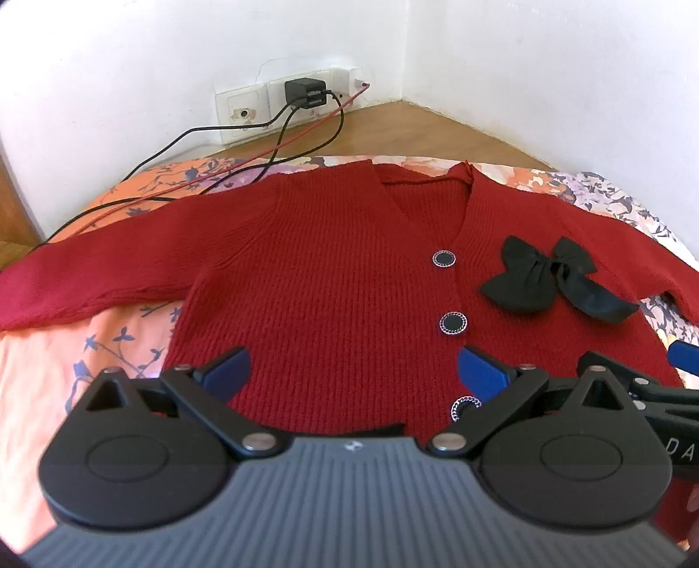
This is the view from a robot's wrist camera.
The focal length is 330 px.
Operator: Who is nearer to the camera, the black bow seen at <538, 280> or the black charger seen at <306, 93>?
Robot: the black bow
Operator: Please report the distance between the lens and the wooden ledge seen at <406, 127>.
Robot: 55.3 cm
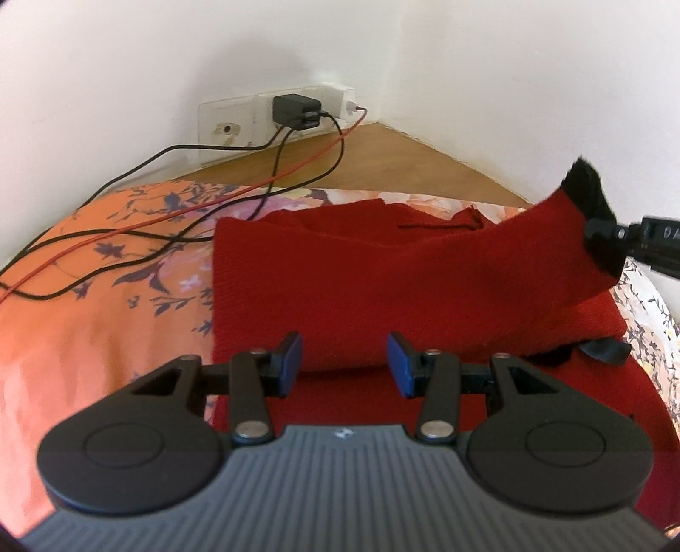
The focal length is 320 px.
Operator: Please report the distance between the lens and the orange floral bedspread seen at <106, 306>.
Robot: 21.0 cm
